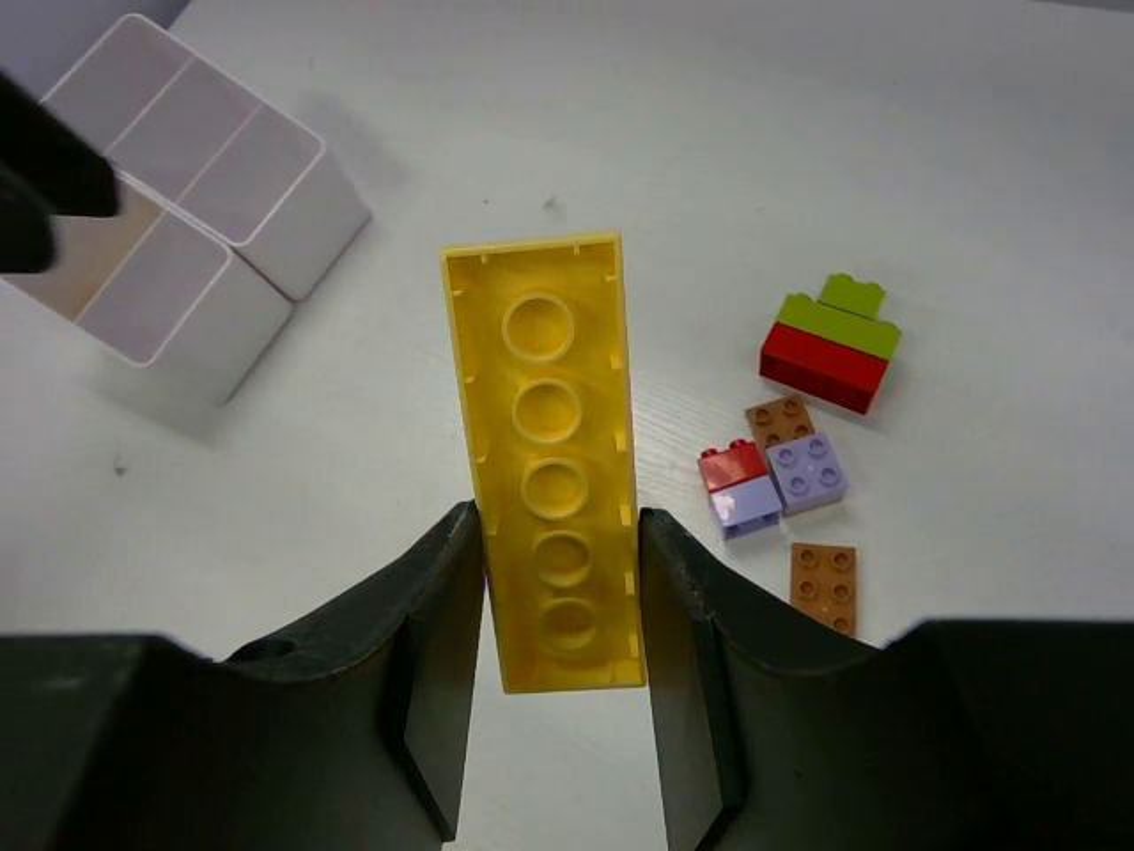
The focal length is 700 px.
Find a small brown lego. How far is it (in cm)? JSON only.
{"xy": [821, 568], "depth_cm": 35.1}
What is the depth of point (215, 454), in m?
0.473
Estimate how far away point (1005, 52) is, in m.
0.450
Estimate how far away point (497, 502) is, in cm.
13.7
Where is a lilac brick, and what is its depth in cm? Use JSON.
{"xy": [805, 465], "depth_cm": 35.2}
